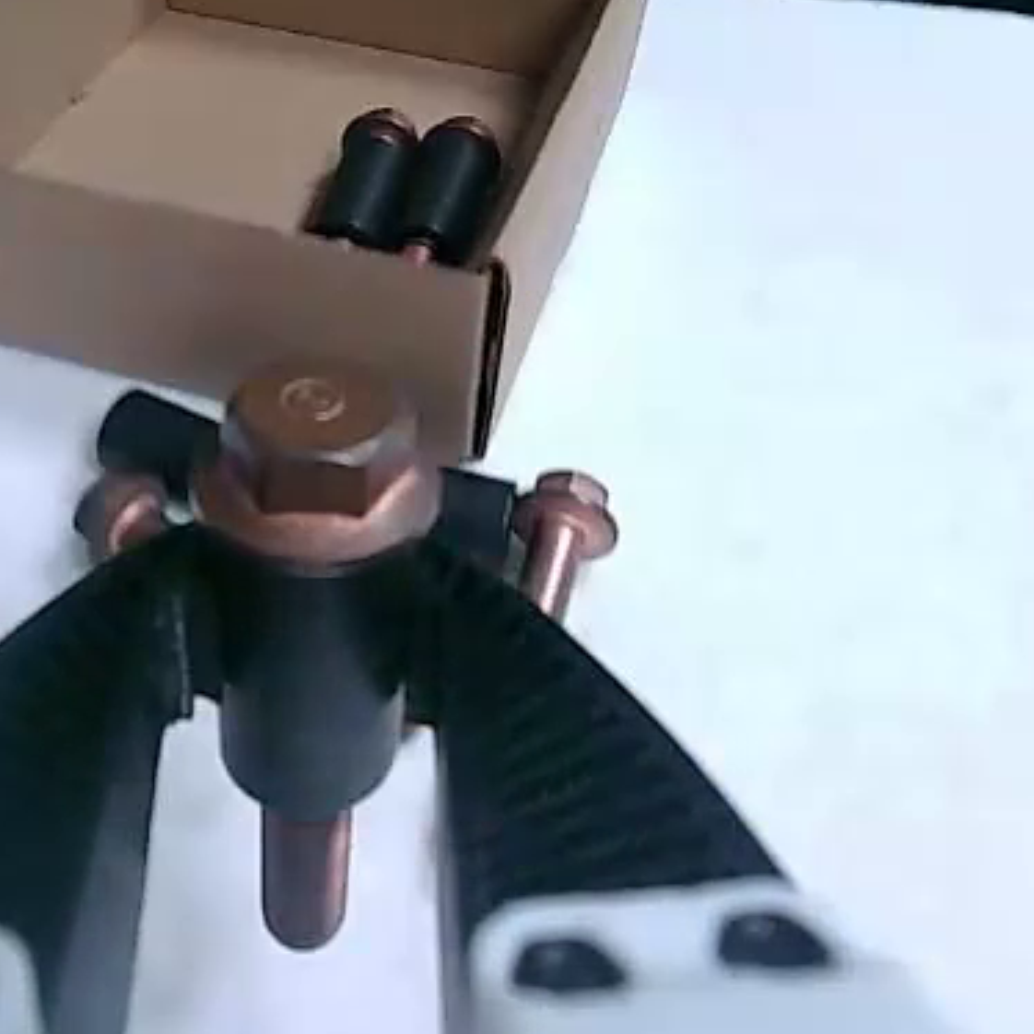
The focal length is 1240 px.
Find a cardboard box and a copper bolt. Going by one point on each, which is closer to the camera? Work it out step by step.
Cardboard box: at (181, 150), depth ≈ 35.5 cm
Copper bolt: at (562, 518), depth ≈ 23.6 cm
Depths: 23.6 < 35.5
Closer: copper bolt
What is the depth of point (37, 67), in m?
0.352
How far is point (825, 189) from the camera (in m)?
0.337
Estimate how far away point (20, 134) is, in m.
0.351
